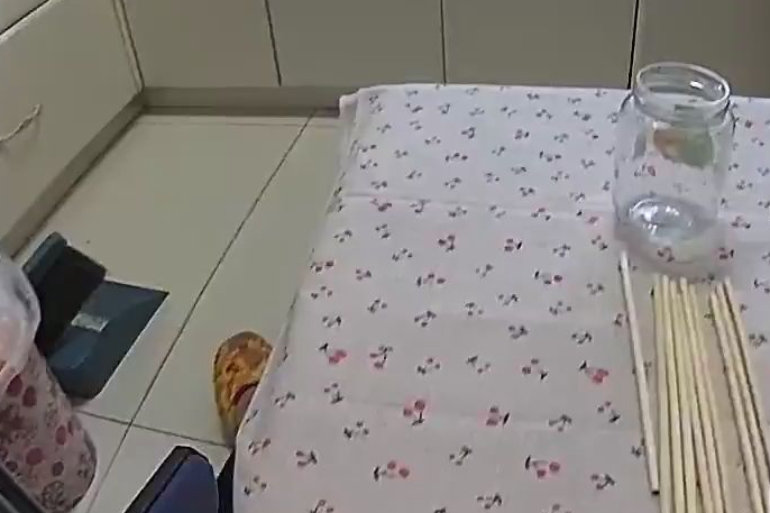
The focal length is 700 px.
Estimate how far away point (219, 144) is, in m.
1.423
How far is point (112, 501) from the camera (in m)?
0.798
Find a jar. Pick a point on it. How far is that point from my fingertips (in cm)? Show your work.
Where the fingertips would meet: at (488, 439), depth: about 13.1 cm
Jar: at (672, 145), depth: about 45.2 cm
Ahead = object depth - fingertip depth = 45.2 - 13.1 = 32.1 cm
Right of the fingertips: about 12.3 cm
Down from the fingertips: about -11.1 cm
Straight-line distance = sqrt(ahead^2 + right^2 + down^2) = sqrt(32.1^2 + 12.3^2 + (-11.1)^2) = 36.1 cm
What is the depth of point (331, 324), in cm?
44.4
